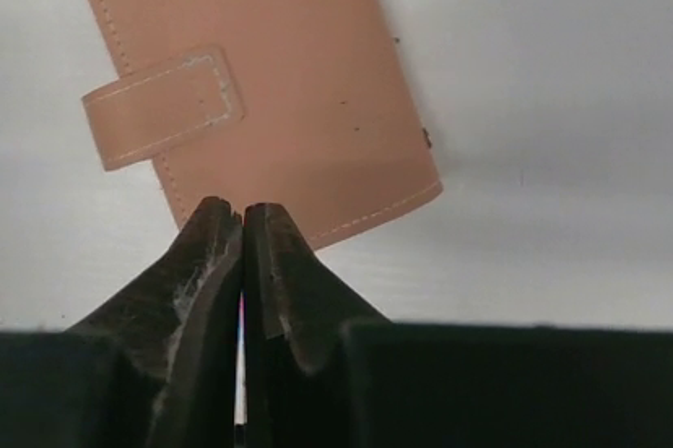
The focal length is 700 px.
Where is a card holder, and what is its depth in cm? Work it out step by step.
Pixel: (257, 99)
Endpoints: (89, 119), (384, 19)
Span in pixels = √((384 − 89)² + (119 − 19)²) = 311 px
True span ≈ 8.5 cm
Distance = focal length × true span / span in pixels = 700 × 8.5 / 311 = 19.1 cm
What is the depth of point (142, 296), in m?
0.091
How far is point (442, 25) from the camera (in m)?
0.203
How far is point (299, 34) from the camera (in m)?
0.187
